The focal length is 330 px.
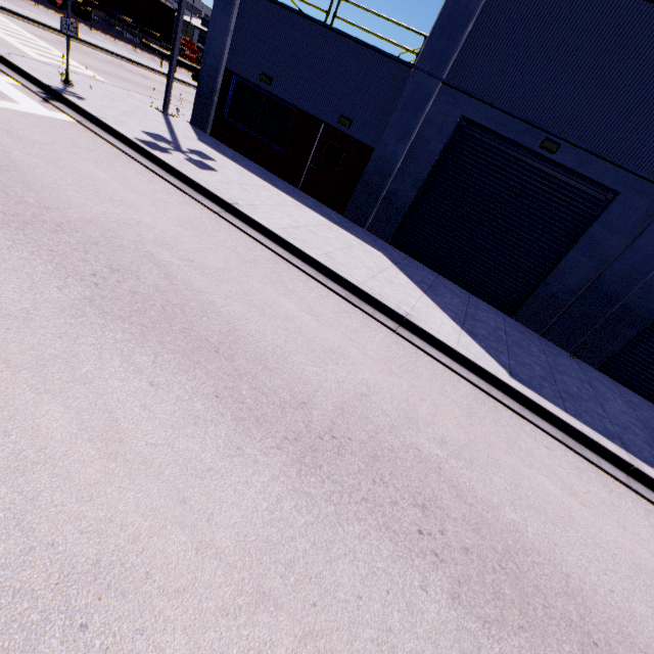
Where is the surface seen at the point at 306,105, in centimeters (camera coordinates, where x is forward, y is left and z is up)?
(1185, 76, 802)

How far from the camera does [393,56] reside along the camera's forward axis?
10047 millimetres

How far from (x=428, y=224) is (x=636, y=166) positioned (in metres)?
5.53

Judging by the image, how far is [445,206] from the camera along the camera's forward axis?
11.3m

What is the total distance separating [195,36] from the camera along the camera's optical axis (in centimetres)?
5350

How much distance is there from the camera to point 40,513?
222 cm

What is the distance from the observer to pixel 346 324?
246 inches

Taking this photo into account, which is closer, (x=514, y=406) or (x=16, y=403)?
(x=16, y=403)

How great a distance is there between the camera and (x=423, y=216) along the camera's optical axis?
11672 millimetres

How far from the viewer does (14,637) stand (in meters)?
1.77

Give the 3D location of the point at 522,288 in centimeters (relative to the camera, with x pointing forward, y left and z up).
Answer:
(1108, -663, 130)

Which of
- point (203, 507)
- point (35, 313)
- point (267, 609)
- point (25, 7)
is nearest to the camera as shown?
point (267, 609)

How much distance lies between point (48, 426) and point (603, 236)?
12829 mm

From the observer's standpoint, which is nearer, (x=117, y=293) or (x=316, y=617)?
(x=316, y=617)

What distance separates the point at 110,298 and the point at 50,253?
1.11 metres

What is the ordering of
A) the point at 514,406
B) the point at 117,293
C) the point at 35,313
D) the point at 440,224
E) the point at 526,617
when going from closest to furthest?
the point at 526,617, the point at 35,313, the point at 117,293, the point at 514,406, the point at 440,224

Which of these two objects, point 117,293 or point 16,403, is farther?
point 117,293

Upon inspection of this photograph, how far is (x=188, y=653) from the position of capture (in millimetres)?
2000

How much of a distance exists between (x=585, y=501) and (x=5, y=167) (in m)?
10.8

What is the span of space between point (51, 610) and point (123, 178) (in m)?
7.75

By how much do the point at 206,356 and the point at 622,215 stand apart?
38.0 ft

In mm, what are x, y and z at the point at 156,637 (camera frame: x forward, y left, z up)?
(1998, 1040, -1895)

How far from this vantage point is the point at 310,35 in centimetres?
1107
